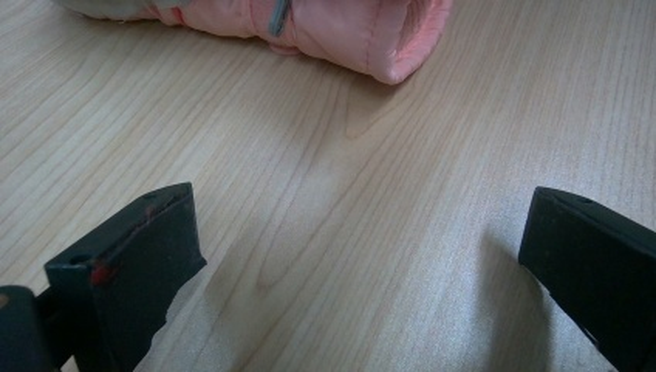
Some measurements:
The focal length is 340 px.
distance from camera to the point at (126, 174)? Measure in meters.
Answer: 0.122 m or so.
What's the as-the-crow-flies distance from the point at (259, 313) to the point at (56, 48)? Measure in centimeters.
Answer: Straight line: 16.4 cm.
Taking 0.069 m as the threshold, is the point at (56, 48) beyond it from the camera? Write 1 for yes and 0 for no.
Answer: 1
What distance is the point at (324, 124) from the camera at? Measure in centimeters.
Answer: The depth is 12.6 cm.
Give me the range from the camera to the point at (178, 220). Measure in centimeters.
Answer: Maybe 7.6 cm.
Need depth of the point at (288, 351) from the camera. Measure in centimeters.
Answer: Roughly 9.0 cm.
